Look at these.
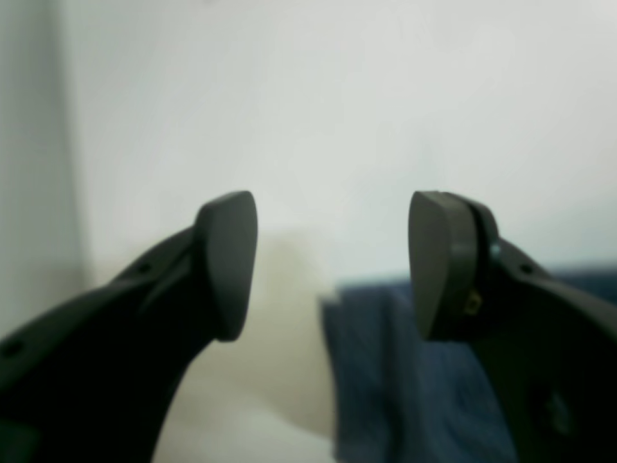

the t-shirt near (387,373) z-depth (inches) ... 7.1
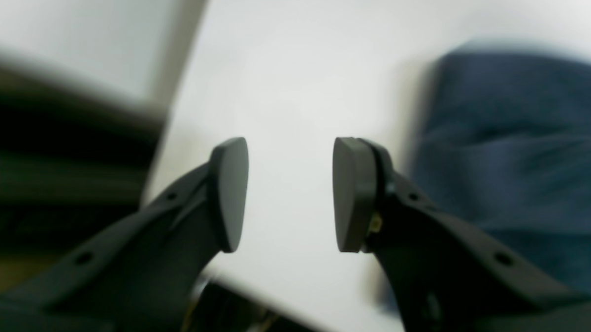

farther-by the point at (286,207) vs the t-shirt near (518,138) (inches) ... 2.4
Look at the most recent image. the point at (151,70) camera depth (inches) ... 14.8
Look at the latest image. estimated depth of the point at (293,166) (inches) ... 9.3
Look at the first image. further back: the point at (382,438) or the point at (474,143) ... point at (382,438)
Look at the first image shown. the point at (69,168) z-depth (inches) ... 14.6
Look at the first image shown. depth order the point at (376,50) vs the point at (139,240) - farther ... point at (139,240)
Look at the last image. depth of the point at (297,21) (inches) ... 9.9
